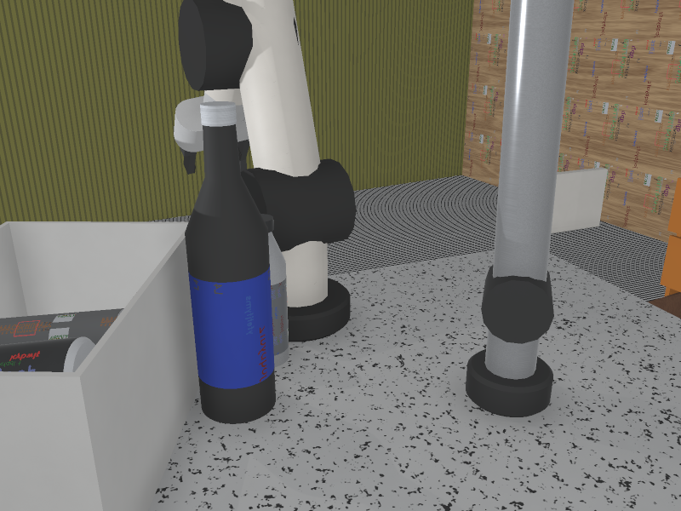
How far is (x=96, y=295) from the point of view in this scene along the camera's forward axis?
0.686 metres

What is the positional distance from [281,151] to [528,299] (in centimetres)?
32.6

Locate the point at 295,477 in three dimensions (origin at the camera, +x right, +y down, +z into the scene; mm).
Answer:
(-39, 191, 544)

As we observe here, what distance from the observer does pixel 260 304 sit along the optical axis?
586 millimetres

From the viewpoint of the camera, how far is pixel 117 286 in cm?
68.2

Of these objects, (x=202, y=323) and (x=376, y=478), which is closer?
(x=376, y=478)

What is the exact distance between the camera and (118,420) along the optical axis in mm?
443

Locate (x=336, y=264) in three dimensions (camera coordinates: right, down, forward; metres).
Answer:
(-0.018, 0.042, 2.953)

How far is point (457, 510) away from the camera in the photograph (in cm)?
50.7

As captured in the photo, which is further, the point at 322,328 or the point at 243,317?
the point at 322,328

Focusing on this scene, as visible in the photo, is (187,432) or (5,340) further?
(187,432)

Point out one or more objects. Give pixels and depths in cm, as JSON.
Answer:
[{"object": "bottle", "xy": [230, 281], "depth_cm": 56.1}]

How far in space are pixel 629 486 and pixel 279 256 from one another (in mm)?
394

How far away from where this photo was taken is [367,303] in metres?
0.868

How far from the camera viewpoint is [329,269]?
289.5 cm

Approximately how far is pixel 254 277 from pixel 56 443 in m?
0.224

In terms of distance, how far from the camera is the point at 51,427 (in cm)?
39.3

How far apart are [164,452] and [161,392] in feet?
0.184
